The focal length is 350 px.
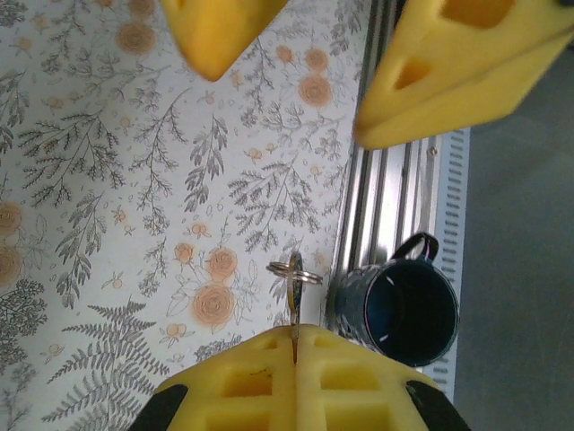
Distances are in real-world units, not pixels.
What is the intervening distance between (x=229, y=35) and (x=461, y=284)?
39.7 centimetres

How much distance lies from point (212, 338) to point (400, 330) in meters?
0.190

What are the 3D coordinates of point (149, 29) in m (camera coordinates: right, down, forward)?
(-0.153, -0.203, 0.377)

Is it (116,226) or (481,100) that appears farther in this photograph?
(116,226)

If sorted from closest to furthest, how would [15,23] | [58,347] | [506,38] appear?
[506,38]
[58,347]
[15,23]

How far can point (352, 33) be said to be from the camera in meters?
0.432

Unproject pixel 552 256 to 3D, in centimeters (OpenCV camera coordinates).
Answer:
(33.0, 5.1, 43.4)

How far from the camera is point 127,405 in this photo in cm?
30.8

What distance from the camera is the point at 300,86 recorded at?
0.403 m

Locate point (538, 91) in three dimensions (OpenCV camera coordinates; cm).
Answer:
(34.3, -17.2, 47.7)

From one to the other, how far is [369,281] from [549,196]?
325 millimetres

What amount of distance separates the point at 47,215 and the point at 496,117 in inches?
14.48

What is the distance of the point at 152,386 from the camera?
315 millimetres

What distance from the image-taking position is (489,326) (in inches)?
15.68

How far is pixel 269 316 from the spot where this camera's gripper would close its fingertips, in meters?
0.264

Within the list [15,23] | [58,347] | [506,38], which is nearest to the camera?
[506,38]

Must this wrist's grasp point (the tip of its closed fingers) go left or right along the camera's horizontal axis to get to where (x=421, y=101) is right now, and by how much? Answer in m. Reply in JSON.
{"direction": "right", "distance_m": 0.022}

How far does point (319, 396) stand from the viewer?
0.198ft

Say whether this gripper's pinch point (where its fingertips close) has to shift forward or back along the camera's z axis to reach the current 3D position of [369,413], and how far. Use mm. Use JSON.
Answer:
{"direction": "back", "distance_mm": 34}

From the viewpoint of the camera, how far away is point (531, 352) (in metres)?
0.404

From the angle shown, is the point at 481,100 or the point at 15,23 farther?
the point at 15,23

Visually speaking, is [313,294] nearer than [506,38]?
No

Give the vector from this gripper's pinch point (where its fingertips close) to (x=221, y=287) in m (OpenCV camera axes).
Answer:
(-0.069, 0.036, 0.250)

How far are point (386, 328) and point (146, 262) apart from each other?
9.88 inches

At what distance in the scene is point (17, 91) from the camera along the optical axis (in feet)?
1.104

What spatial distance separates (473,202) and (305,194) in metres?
0.211

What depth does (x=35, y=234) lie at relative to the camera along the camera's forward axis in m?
0.317
